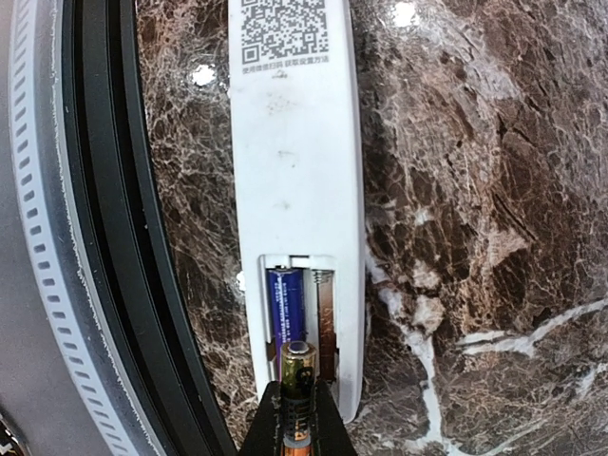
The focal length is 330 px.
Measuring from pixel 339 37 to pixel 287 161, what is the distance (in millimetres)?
37

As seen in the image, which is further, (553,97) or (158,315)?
(158,315)

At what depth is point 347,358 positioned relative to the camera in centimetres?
9.4

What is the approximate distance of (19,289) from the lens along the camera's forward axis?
0.18 meters

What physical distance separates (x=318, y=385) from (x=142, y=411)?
13.6cm

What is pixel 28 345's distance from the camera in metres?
0.19

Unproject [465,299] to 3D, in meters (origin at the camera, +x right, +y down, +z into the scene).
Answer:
(0.058, 0.024, 0.099)

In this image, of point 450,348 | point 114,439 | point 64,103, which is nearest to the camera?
point 450,348

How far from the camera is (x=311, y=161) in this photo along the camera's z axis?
0.277 ft

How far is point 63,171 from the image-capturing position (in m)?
0.14

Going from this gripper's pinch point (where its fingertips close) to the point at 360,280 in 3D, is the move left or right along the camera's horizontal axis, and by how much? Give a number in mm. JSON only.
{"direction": "right", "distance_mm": 18}

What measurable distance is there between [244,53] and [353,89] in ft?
0.11

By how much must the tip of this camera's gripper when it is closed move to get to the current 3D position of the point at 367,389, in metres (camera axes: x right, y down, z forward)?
(0.028, 0.011, 0.022)

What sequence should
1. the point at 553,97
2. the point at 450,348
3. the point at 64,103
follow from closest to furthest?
the point at 553,97
the point at 450,348
the point at 64,103

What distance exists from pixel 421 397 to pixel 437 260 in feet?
0.19

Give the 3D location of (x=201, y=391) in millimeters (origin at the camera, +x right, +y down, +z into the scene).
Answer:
(-45, 79, 141)

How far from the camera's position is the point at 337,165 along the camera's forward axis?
82 mm

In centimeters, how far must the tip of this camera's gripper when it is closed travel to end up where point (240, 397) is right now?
5.4

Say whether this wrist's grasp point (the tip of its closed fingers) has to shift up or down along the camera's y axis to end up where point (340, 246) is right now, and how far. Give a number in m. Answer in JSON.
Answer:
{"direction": "up", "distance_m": 0.047}

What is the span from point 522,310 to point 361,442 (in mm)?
88

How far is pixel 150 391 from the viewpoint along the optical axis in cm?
15.4

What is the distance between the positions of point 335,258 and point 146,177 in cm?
8.8

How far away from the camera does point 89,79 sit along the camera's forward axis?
12.8 centimetres

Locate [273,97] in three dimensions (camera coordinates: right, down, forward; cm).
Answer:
(-0.6, -3.6, 8.4)

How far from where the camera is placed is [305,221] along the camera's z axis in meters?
0.09

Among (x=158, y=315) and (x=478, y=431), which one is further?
(x=158, y=315)
